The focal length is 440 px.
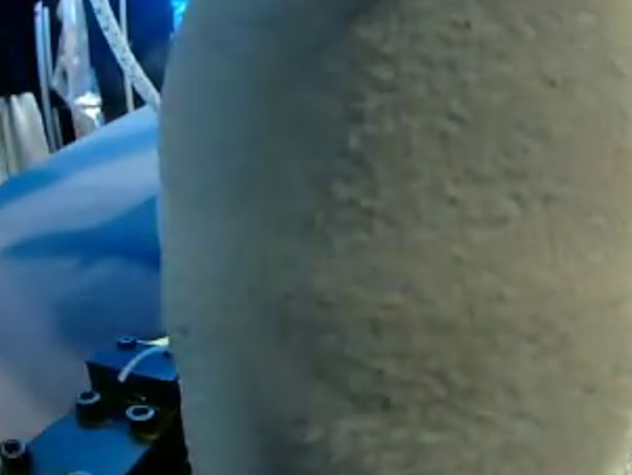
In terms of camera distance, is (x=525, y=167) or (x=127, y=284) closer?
(x=525, y=167)

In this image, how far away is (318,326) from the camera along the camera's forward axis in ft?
0.150

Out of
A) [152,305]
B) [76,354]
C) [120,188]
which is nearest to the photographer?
[76,354]

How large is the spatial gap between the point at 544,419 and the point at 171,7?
7.580 feet

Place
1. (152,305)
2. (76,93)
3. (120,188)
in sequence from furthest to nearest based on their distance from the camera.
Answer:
(76,93) > (120,188) > (152,305)

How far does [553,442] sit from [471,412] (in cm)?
1.2

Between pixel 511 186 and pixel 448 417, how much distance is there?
26 mm

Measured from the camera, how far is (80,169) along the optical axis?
15.46 inches

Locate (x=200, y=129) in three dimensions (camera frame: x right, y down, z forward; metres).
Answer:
(-0.014, -0.012, 0.050)

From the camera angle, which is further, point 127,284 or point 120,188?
point 120,188

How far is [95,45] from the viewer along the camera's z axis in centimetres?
210.3

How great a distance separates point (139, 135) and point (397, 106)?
51.7cm

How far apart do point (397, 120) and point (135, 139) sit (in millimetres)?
503

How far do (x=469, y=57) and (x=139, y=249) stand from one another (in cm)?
23.6

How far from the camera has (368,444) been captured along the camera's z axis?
0.045 m

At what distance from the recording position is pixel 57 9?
2.033 metres

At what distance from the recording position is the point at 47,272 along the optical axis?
22.1 centimetres

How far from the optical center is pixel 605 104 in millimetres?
39

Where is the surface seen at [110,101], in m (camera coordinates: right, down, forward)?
(-1.184, -0.687, 2.211)

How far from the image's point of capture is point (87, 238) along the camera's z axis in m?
0.258

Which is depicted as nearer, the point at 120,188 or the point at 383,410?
the point at 383,410

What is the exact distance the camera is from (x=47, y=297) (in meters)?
0.199

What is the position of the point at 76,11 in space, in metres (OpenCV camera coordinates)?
(-1.447, -1.171, 2.029)
